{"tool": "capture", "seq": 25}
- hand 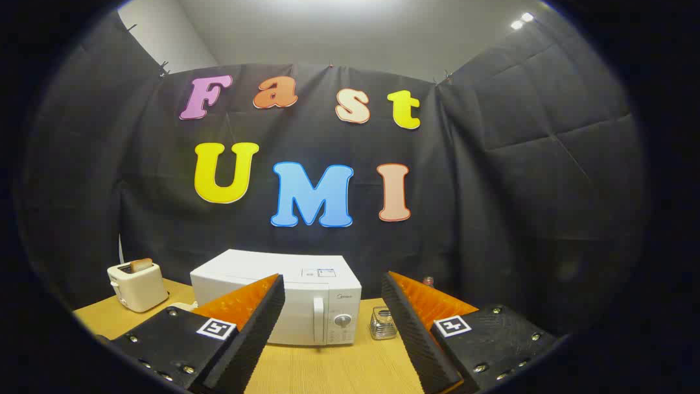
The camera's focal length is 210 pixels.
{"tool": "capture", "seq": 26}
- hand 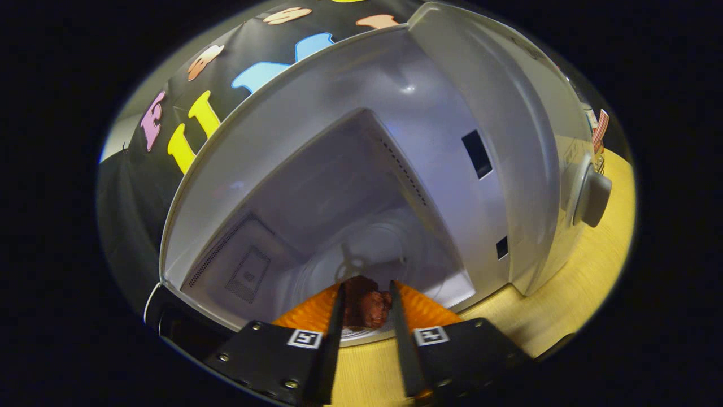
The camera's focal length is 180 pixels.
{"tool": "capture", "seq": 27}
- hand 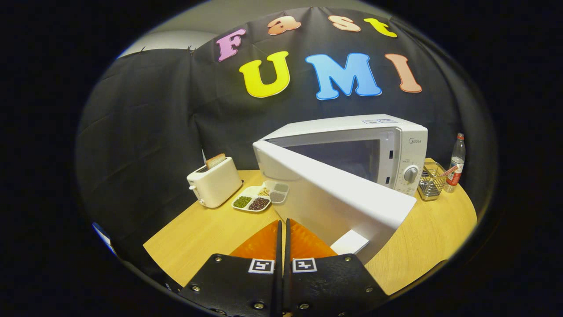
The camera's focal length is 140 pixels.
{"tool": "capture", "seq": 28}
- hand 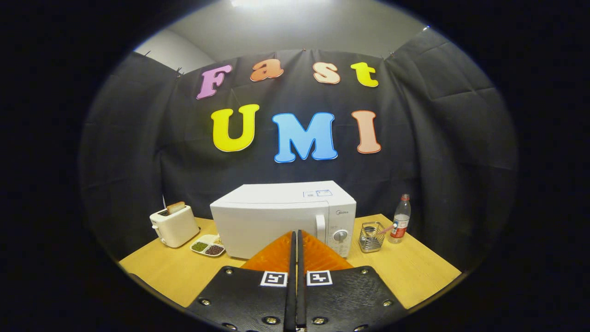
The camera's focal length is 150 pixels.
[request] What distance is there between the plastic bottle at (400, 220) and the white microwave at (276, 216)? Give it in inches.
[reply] The white microwave at (276, 216) lies at a distance from the plastic bottle at (400, 220) of about 15.9 inches.
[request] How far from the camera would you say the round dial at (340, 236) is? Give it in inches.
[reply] Looking through the camera, the round dial at (340, 236) is about 14.1 inches away.
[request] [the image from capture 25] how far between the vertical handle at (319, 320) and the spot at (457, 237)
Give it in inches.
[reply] Taking depth into account, the vertical handle at (319, 320) and the spot at (457, 237) are 29.5 inches apart.
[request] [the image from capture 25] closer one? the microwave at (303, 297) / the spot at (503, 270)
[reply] Comparing the microwave at (303, 297) and the spot at (503, 270), the smaller distance from the camera belongs to the microwave at (303, 297).
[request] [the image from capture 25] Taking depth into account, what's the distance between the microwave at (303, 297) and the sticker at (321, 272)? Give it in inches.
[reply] A string stretched from the microwave at (303, 297) to the sticker at (321, 272) would measure 4.0 inches.
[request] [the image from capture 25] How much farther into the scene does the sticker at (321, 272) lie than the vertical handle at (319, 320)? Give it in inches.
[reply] From the viewpoint, the sticker at (321, 272) is farther than the vertical handle at (319, 320) by approximately 4.0 inches.
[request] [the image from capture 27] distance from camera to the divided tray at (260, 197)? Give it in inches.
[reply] The camera is separated from the divided tray at (260, 197) by 20.0 inches.
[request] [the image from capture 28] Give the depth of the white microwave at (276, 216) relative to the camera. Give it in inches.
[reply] The camera's distance to the white microwave at (276, 216) comes out to 14.1 inches.
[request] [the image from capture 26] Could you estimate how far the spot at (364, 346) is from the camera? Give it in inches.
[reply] The estimated depth of the spot at (364, 346) from the camera is 5.6 inches.
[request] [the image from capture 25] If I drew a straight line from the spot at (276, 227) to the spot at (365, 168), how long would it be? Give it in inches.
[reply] The distance of the spot at (276, 227) from the spot at (365, 168) is about 18.9 inches.
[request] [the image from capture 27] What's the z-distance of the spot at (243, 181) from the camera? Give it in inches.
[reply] Seen from the camera, the spot at (243, 181) lies at a depth of 27.2 inches.
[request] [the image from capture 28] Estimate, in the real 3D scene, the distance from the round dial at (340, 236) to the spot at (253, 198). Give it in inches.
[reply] The spot at (253, 198) lies at a distance from the round dial at (340, 236) of about 10.7 inches.
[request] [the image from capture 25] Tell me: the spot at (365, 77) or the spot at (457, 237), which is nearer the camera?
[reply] Weighing the spot at (365, 77) against the spot at (457, 237) for camera distance, the nearer is the spot at (457, 237).
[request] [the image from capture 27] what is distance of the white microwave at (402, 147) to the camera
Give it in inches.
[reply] The camera's distance to the white microwave at (402, 147) comes out to 8.3 inches.
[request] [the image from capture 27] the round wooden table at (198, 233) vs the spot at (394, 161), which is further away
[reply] Of the round wooden table at (198, 233) and the spot at (394, 161), the one with the larger depth is the round wooden table at (198, 233).
